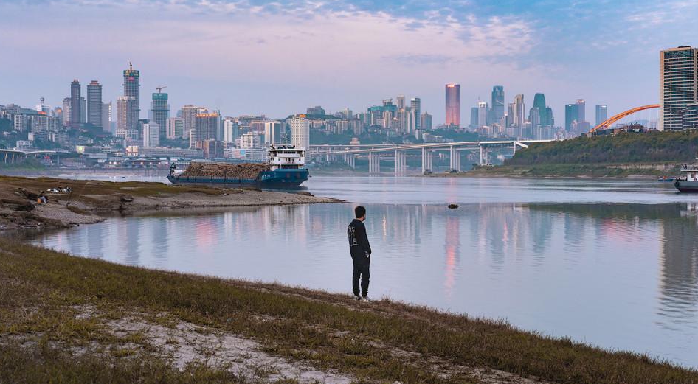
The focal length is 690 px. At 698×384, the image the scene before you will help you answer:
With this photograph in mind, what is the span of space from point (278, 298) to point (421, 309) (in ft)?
11.9

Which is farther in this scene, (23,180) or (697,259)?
(23,180)

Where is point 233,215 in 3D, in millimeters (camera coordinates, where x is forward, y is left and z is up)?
(60924, 10204, -2093)

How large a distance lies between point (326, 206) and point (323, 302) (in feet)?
199

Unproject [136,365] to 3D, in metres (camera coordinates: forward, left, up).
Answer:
(8.61, 2.67, -2.19)

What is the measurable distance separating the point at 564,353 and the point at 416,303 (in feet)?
32.4

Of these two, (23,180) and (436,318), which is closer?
(436,318)

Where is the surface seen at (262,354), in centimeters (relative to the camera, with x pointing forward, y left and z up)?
(1014, 128, -240)

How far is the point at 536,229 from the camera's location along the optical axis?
4964 cm

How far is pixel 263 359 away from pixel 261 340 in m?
1.20

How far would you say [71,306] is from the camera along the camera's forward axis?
42.1ft

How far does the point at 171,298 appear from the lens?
14.3 m

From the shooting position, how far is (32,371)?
7.72m

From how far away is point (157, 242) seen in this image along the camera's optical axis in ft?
125

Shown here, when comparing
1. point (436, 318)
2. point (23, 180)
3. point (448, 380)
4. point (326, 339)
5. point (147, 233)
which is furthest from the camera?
point (23, 180)

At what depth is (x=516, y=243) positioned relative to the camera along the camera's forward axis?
133 feet

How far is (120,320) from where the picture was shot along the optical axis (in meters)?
11.9

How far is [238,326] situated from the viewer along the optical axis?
39.5 feet

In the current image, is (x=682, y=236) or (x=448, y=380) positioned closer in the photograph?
(x=448, y=380)

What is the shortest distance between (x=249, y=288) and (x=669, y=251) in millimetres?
26773

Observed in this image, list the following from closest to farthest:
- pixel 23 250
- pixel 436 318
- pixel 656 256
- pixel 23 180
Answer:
pixel 436 318
pixel 23 250
pixel 656 256
pixel 23 180

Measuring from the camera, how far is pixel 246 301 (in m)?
14.6

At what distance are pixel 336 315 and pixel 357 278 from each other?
419 cm
